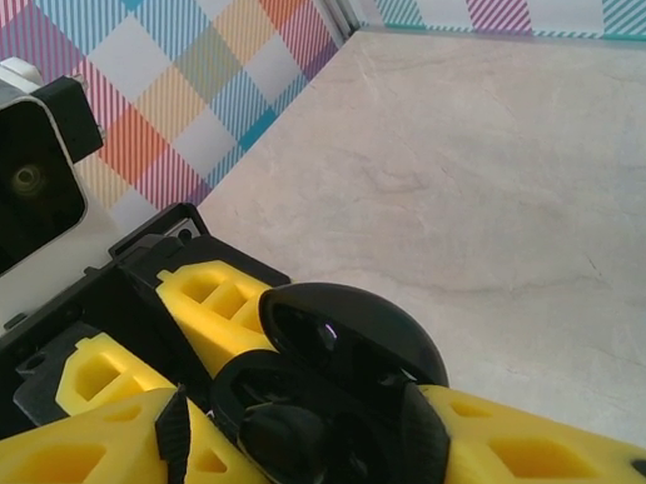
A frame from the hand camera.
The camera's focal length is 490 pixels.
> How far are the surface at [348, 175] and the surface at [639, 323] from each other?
0.351 meters.
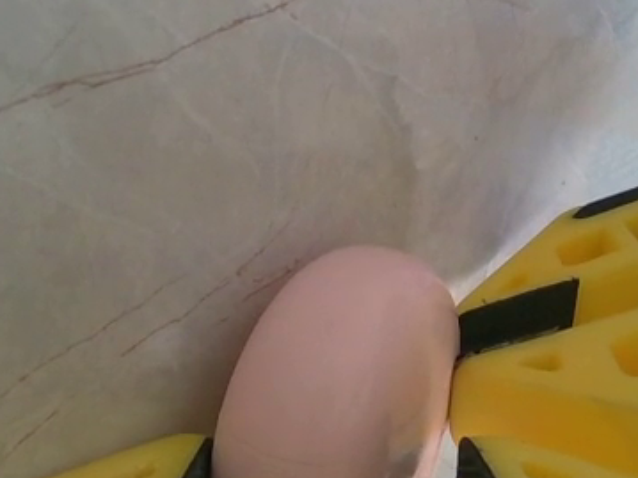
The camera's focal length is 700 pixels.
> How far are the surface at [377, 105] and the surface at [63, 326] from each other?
0.056 meters.
